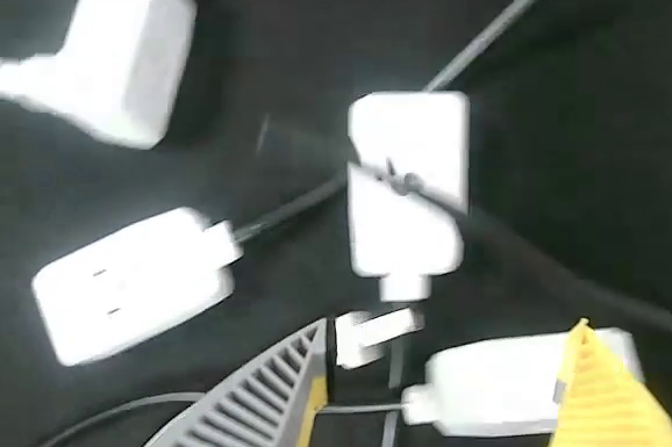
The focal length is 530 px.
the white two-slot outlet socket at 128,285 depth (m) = 0.146
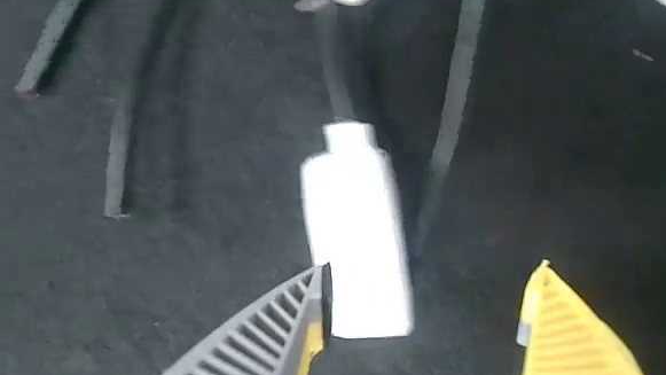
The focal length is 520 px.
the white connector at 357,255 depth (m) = 0.133
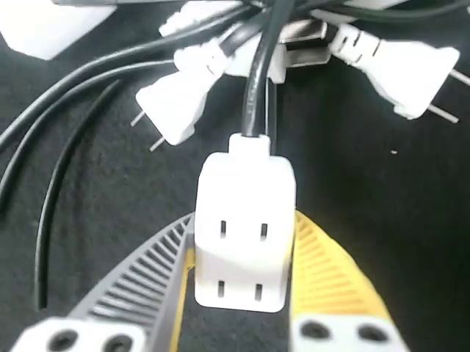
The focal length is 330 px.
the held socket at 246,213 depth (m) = 0.103
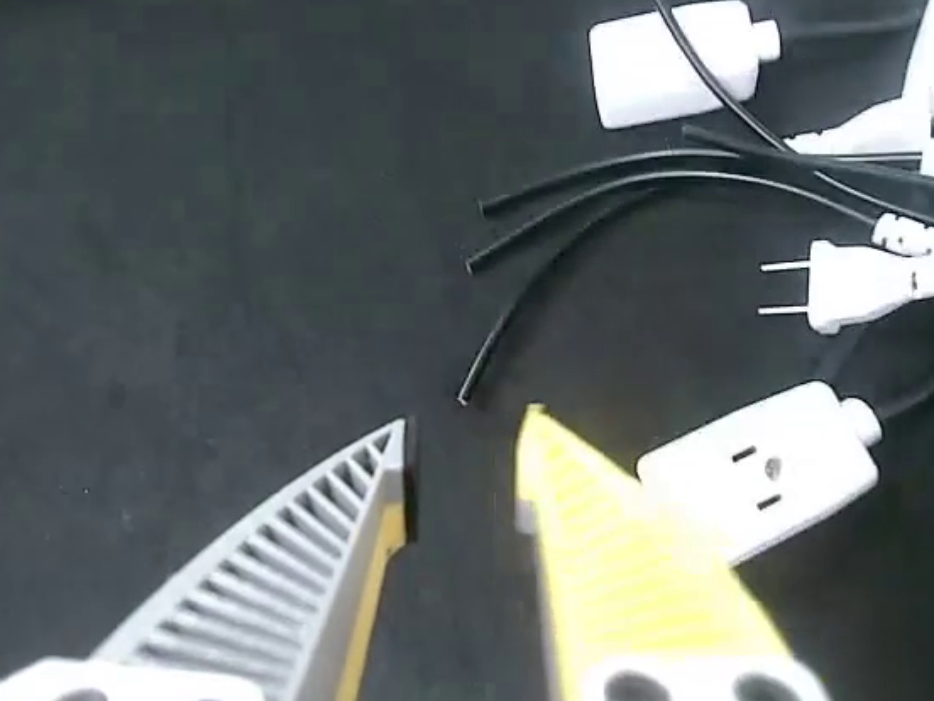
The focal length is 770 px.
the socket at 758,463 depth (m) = 0.173
